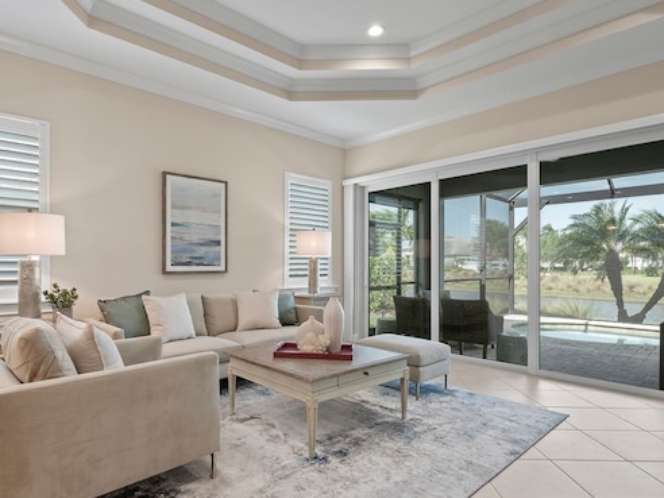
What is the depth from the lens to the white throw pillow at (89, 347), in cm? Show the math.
Edges: (57, 313), (87, 373)
Physical size across the view ≈ 32.5 cm
Size in the image = √((87 − 57)² + (373 − 313)²) = 67 px
Focal length ≈ 420 px
Depth = focal length × physical size ÷ size in the image = 420 × 32.5 ÷ 67 = 203.7 cm
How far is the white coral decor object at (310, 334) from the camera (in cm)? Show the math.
Edges: (313, 316), (313, 353)
Physical size across the view ≈ 26.9 cm
Size in the image = 353 − 316 = 37 px
Depth = focal length × physical size ÷ size in the image = 420 × 26.9 ÷ 37 = 305.4 cm
